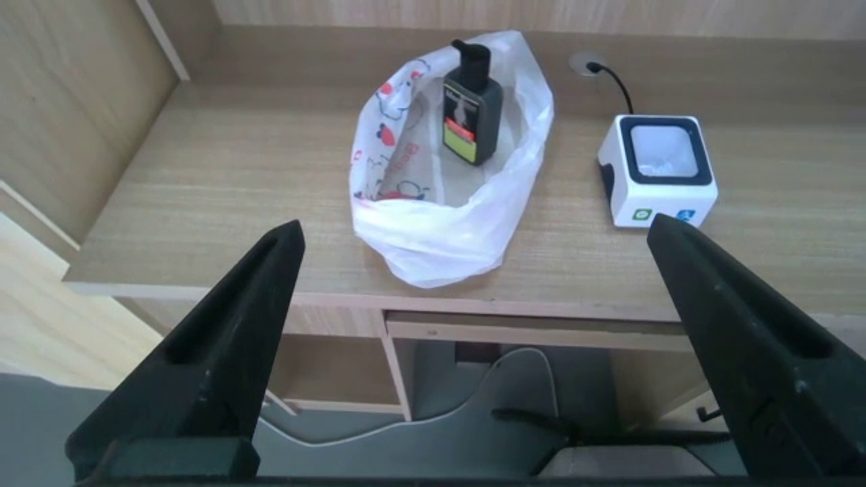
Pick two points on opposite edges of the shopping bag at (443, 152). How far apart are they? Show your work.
Actual span: about 19.5 cm
Edge pixels: (356, 130), (535, 176)
Span in pixels = sqrt((535 - 356)^2 + (176 - 130)^2) = 185 px
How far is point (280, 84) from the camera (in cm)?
63.0
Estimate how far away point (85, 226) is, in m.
0.519
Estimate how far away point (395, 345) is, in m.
0.661
